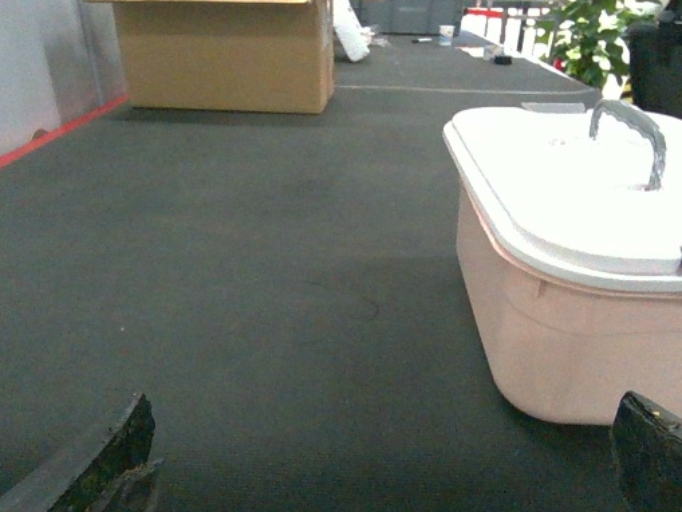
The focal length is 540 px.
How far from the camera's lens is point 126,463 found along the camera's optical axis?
0.087m

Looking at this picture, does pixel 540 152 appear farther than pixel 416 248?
No

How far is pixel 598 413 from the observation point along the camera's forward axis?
363 millimetres

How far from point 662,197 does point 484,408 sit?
0.631ft

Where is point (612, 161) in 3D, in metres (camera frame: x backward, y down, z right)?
(-0.427, -0.074, 0.212)

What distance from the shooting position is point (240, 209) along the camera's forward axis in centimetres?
75.5

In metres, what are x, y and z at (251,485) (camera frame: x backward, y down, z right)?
(-0.363, 0.160, -0.063)

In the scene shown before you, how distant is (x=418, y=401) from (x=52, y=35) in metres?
1.109

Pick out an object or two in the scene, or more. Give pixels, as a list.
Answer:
- open cardboard carton [228,47]

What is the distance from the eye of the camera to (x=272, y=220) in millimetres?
724

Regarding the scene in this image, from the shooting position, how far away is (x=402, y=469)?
1.205 feet

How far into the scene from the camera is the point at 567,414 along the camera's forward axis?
366 millimetres

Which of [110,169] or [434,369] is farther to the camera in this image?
[110,169]

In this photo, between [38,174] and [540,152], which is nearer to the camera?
[540,152]

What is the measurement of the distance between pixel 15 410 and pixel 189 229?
33.3 cm

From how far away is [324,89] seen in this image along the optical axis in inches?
50.18

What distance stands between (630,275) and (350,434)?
0.708ft

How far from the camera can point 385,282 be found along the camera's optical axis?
579 mm
